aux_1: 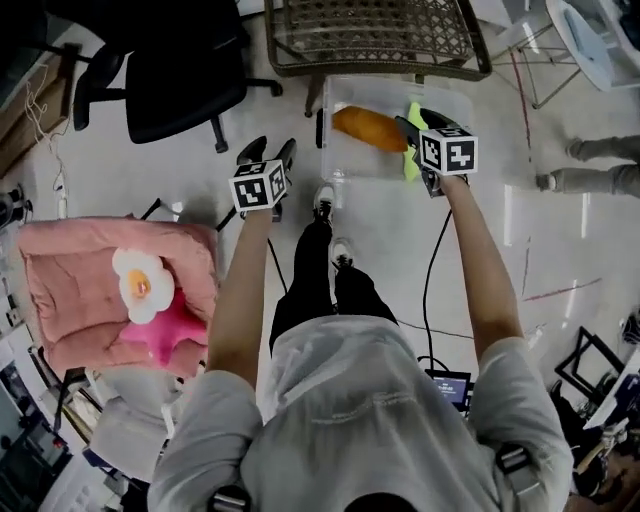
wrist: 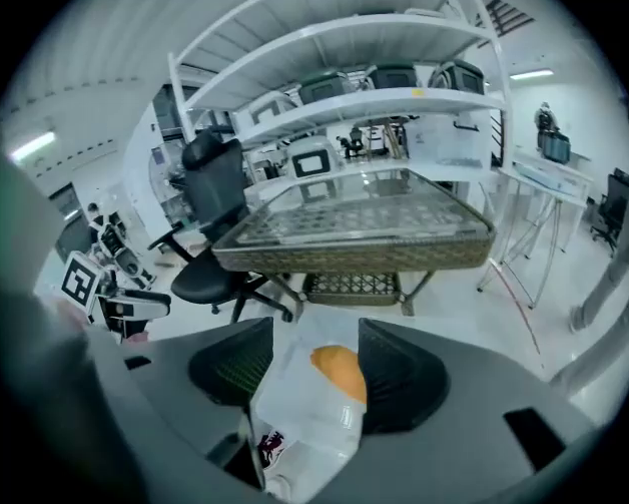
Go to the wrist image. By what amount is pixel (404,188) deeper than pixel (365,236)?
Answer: about 14.5 cm
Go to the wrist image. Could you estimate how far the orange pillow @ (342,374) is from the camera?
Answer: about 44.1 cm
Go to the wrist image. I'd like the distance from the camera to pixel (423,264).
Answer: about 21.2 cm
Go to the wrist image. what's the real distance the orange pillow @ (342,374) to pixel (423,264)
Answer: about 47.1 cm
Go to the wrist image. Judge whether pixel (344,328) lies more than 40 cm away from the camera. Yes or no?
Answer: yes
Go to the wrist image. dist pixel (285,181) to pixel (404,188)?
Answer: about 82.7 cm
